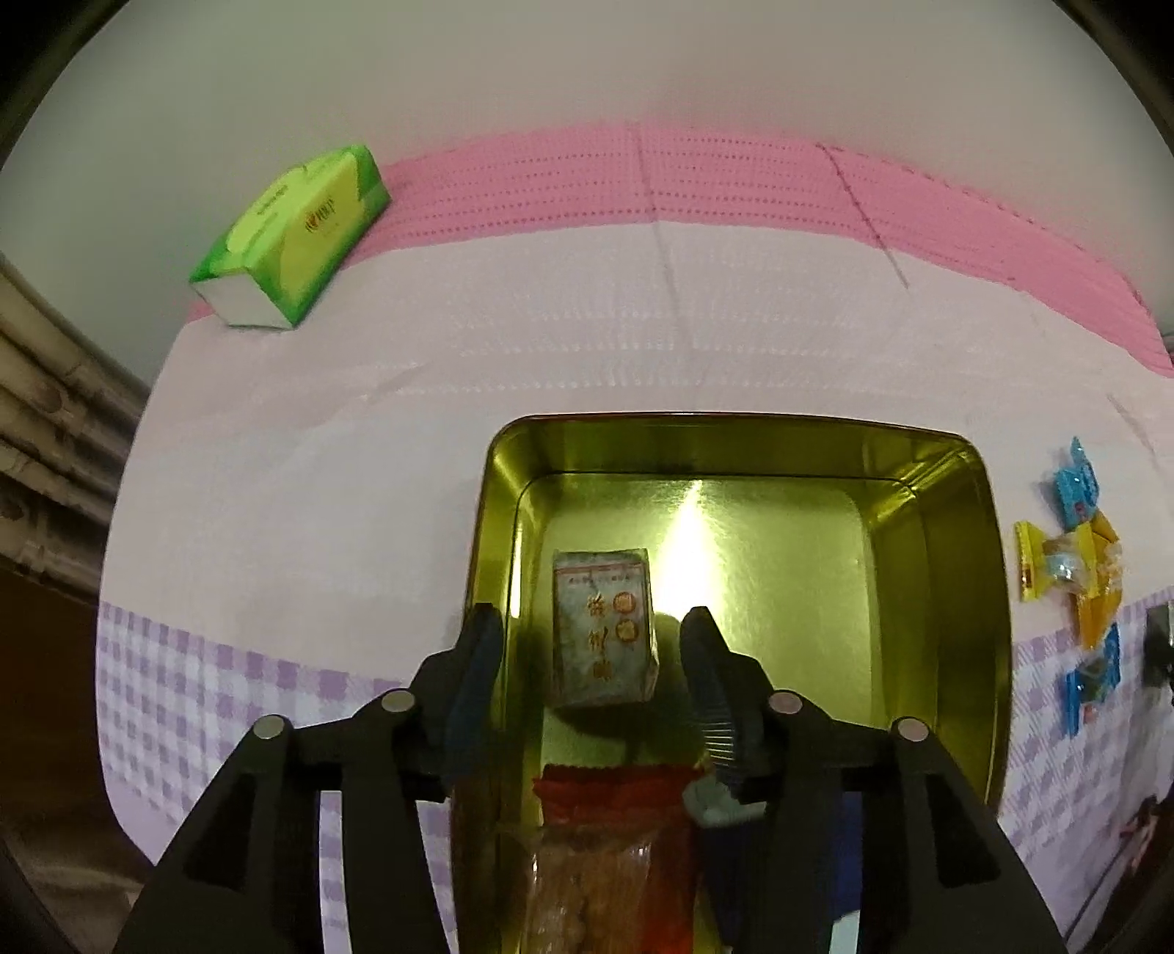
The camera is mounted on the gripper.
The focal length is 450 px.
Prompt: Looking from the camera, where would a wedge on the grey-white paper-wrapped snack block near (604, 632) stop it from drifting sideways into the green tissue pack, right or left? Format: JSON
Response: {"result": "left"}

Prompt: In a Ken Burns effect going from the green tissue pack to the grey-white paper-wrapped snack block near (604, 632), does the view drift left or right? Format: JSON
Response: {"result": "right"}

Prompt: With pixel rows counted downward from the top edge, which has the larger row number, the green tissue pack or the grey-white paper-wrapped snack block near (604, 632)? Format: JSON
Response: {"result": "the grey-white paper-wrapped snack block"}

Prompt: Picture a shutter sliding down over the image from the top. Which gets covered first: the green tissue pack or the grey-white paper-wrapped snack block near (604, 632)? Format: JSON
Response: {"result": "the green tissue pack"}

